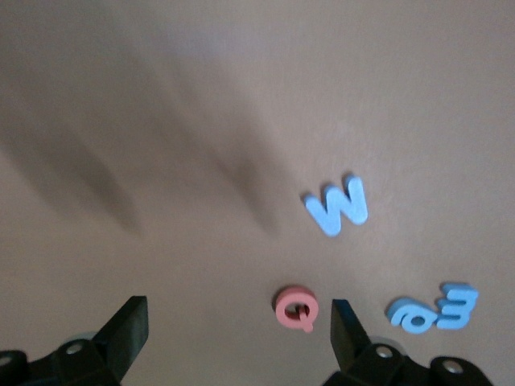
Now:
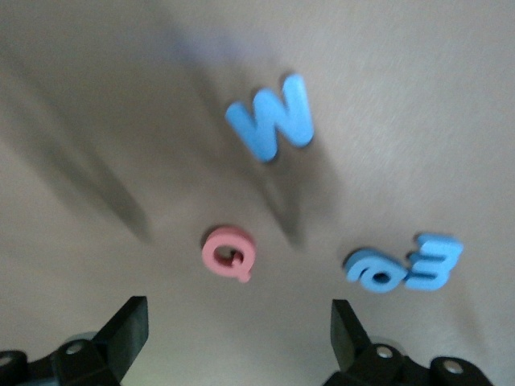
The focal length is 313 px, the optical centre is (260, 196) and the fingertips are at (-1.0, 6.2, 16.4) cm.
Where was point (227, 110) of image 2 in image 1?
[306, 201]
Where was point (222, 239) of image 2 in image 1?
[293, 297]
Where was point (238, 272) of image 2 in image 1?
[303, 324]
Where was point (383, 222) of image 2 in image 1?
[416, 276]
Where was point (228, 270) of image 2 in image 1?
[295, 323]
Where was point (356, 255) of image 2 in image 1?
[396, 303]
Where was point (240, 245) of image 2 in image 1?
[307, 302]
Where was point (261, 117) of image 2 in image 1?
[331, 206]
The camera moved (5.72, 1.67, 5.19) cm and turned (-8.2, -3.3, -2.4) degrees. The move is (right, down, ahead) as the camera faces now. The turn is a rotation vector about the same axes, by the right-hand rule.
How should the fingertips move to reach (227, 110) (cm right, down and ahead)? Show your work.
In image 1: (306, 201)
Lens distortion: small
Corrected for the turn = (306, 201) rotated by (8.2, 3.3, 2.4) degrees = (326, 158)
Parallax in x = 326 - 227 = 99 px
Pixels from centre = 326 - 260 = 66 px
Depth = (focal length * move right - pixels from centre * move ahead) / parallax = (313 * 5.72 - 66 * 5.19) / 99 = (1790.36 - 342.54) / 99 = 1447.82 / 99 = 14.6 cm
Right of the camera = (x - centre x) * depth / focal length = (227 - 260) * 14.6 / 313 = -1.5 cm
Down from the camera = (y - centre y) * depth / focal length = (110 - 196) * 14.6 / 313 = -4.0 cm
Offset = (right, down, depth) - fingertips = (-1.5, -4.0, 14.6) - (-1.0, 6.2, 16.4) = (-0.5, -10.2, -1.8) cm
Between the fingers? no
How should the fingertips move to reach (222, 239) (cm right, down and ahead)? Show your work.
In image 1: (293, 297)
Lens distortion: small
Corrected for the turn = (293, 297) rotated by (8.2, 3.3, 2.4) degrees = (307, 252)
Parallax in x = 307 - 222 = 85 px
Pixels from centre = 307 - 260 = 47 px
Depth = (focal length * move right - pixels from centre * move ahead) / parallax = (313 * 5.72 - 47 * 5.19) / 85 = (1790.36 - 243.93) / 85 = 1546.43 / 85 = 18.2 cm
Right of the camera = (x - centre x) * depth / focal length = (222 - 260) * 18.2 / 313 = -2.2 cm
Down from the camera = (y - centre y) * depth / focal length = (239 - 196) * 18.2 / 313 = 2.5 cm
Offset = (right, down, depth) - fingertips = (-2.2, 2.5, 18.2) - (-1.0, 6.2, 16.4) = (-1.2, -3.7, 1.8) cm
Between the fingers? no
